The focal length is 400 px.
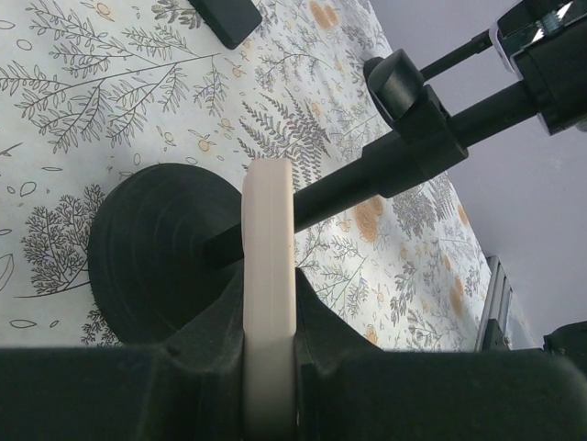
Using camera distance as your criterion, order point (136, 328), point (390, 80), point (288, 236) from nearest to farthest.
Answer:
point (288, 236)
point (390, 80)
point (136, 328)

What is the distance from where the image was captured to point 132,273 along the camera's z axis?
17.8 cm

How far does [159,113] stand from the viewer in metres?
0.235

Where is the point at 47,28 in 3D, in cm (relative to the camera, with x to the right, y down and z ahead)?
(-12.6, -9.8, 19.5)

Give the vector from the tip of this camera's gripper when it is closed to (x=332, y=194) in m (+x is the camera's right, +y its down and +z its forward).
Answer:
(0.024, -0.031, 0.011)

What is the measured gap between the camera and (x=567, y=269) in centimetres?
74.3

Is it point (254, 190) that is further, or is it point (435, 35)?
point (435, 35)

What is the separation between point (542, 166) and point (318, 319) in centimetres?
76.0

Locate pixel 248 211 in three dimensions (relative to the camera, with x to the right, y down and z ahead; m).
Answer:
(-0.012, -0.002, 0.100)

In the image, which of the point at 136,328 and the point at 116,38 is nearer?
the point at 136,328

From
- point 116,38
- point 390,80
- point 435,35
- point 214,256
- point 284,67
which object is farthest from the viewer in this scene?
point 435,35

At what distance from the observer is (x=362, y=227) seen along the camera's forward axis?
1.283ft

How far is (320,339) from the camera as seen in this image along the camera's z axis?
0.081 metres

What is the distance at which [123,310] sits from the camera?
172 mm

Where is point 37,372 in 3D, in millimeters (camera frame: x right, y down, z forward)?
(-22, 13, 32)

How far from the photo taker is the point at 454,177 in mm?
779

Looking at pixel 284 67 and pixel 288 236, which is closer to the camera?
pixel 288 236

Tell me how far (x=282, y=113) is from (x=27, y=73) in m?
0.202

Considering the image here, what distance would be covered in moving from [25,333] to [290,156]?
23.2 centimetres

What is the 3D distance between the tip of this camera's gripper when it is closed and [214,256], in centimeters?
6.3

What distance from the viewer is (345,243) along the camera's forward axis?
35.6 centimetres

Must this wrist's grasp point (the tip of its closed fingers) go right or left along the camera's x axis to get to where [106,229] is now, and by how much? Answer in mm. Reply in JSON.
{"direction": "left", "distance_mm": 77}

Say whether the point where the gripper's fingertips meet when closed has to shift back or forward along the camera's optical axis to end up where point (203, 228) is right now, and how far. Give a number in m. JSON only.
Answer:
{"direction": "forward", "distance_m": 0.062}

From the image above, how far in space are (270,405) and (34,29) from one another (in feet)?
0.695

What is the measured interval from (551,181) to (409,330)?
1.614 feet

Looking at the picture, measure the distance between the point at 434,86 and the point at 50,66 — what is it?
2.279ft

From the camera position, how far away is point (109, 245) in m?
0.175
